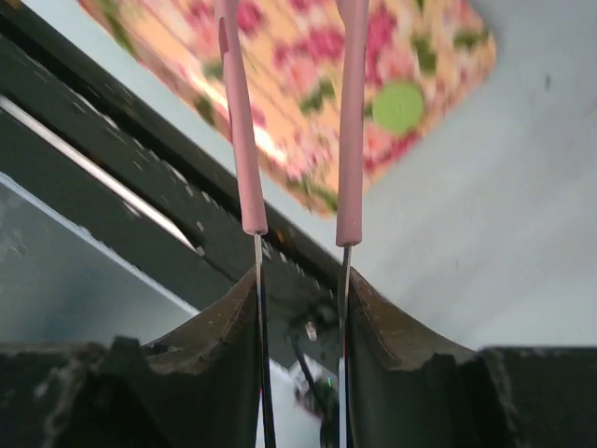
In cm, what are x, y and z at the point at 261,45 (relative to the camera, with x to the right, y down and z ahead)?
(-3.1, -15.1, 33.8)

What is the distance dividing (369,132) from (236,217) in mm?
157

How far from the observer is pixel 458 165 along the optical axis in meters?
0.38

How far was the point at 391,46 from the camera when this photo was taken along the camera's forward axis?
13.14 inches

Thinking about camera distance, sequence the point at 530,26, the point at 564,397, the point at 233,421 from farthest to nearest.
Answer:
the point at 530,26, the point at 233,421, the point at 564,397

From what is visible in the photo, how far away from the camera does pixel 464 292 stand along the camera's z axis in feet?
1.41

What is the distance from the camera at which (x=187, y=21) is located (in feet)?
1.10

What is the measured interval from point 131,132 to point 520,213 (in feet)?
1.27

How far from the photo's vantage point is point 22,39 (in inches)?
13.98

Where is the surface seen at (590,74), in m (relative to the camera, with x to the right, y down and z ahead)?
(0.250, -0.129, 0.338)

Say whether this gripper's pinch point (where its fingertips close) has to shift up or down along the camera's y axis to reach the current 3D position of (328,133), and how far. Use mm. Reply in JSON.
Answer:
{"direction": "up", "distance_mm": 101}

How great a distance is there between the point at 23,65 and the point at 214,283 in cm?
26.9

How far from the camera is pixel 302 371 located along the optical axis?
0.48 m

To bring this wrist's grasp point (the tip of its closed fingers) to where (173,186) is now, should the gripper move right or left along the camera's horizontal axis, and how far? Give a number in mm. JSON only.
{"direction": "left", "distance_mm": 124}

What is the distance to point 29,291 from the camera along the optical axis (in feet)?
1.50

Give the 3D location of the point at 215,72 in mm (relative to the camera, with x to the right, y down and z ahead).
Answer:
(-72, -132, 349)

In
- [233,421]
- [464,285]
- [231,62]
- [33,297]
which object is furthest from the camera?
[33,297]

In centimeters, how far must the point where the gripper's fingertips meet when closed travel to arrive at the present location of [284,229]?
27.3

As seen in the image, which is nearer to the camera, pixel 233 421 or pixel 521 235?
pixel 233 421

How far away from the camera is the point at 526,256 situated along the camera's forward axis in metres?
0.41

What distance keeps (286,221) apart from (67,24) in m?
0.26

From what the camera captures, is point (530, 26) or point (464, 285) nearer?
point (530, 26)

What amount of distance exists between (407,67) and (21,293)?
0.47 m

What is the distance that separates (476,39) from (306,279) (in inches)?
10.77

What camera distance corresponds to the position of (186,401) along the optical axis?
0.06 metres

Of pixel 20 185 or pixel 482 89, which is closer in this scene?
pixel 482 89

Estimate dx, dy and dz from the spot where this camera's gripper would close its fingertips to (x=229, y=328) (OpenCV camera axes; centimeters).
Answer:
(-1.7, 0.5, -6.0)
